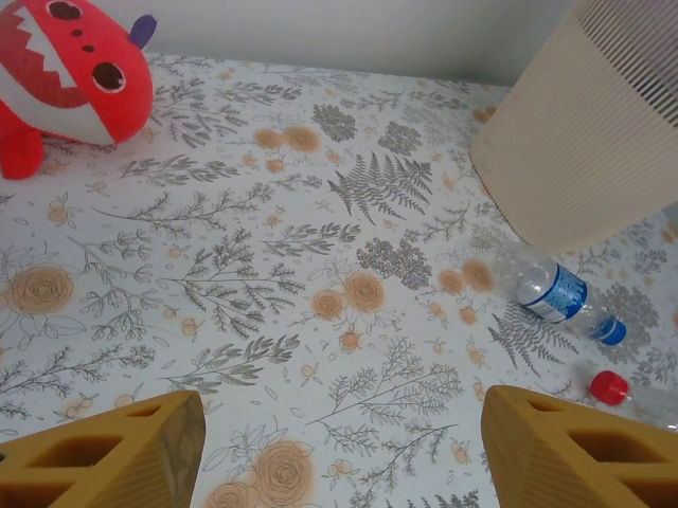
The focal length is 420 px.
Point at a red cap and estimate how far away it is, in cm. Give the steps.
Pixel: (609, 388)
Edges: (602, 402), (616, 374)
Size in pixels = sqrt((616 - 602)^2 + (402 - 374)^2) = 31 px
Physical size: about 3.2 cm
Depth = focal length * physical size / size in pixels = 420 * 3.2 / 31 = 43.4 cm
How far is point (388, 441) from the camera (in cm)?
33.6
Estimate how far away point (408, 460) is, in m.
0.334
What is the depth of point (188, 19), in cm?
48.6
